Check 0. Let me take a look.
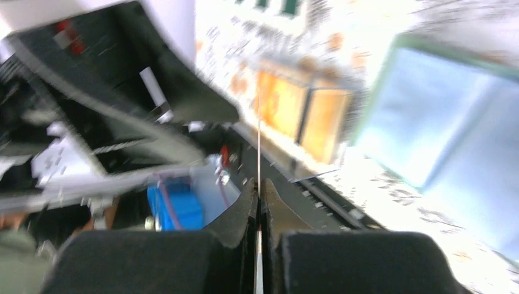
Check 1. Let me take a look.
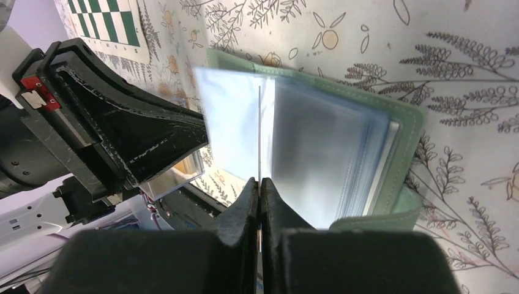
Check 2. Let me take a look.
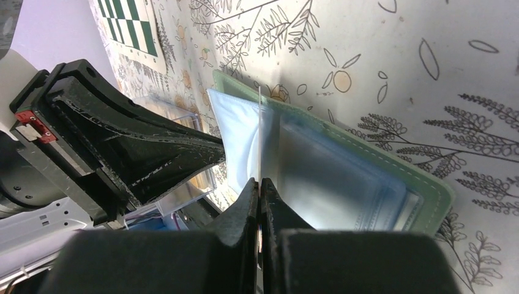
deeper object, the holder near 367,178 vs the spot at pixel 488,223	The holder near 367,178
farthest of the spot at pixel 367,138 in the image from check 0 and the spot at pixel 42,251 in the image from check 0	The spot at pixel 42,251 in the image from check 0
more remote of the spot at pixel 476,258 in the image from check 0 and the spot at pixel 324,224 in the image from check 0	The spot at pixel 324,224 in the image from check 0
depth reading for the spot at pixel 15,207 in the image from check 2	16.9 centimeters
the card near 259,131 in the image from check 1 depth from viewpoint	18.1 centimeters
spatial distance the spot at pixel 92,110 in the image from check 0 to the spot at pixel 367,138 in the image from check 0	21.3 centimeters
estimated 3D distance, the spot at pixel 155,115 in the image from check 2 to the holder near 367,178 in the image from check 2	15.8 centimeters
